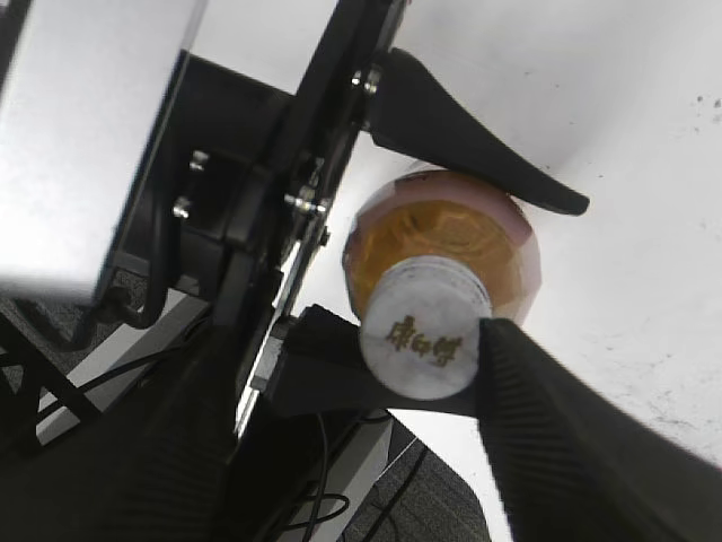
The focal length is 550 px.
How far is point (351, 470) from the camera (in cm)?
79.7
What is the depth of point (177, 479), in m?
0.087
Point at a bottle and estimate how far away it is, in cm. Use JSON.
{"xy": [414, 276], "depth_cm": 12.5}
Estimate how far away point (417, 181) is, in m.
0.173
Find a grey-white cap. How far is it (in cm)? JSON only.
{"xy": [426, 304], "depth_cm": 12.2}
